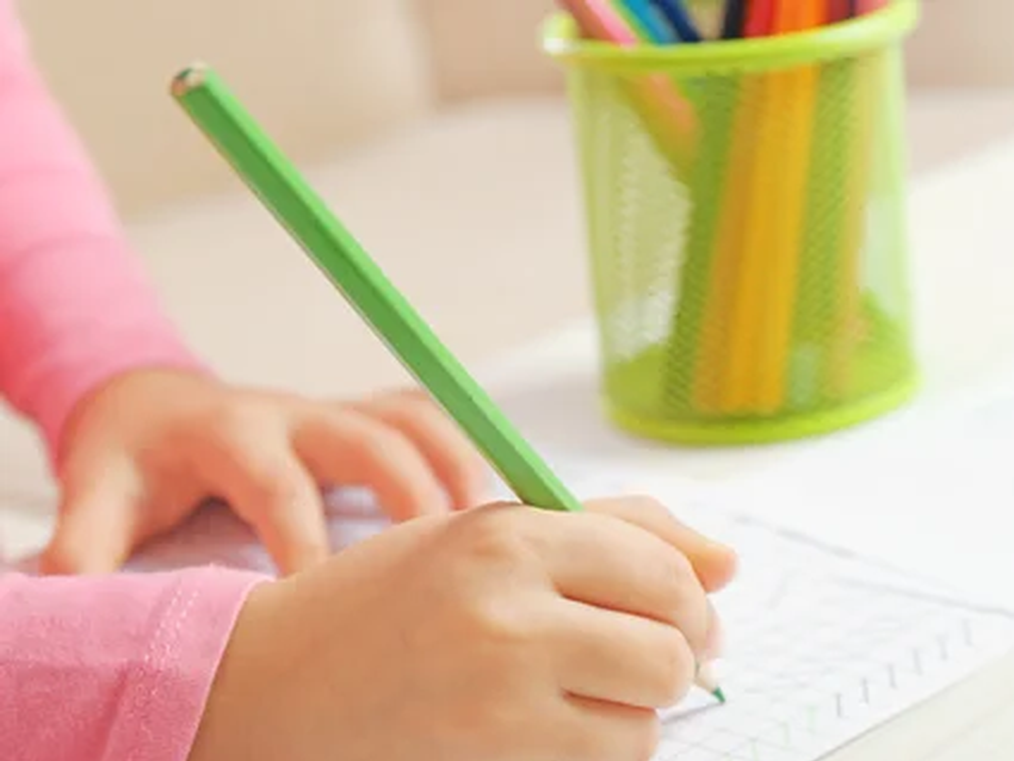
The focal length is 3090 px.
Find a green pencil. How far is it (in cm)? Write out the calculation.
Position in the image: (371, 294)
Endpoints: (180, 75), (724, 700)
Size in the image = √((724 − 180)² + (700 − 75)²) = 829 px
True size ≈ 15.0 cm
Distance from the camera = focal length × true size ÷ size in the image = 3090 × 15.0 ÷ 829 = 55.9 cm
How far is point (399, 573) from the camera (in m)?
0.58
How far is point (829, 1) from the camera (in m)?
0.76
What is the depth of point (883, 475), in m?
0.72
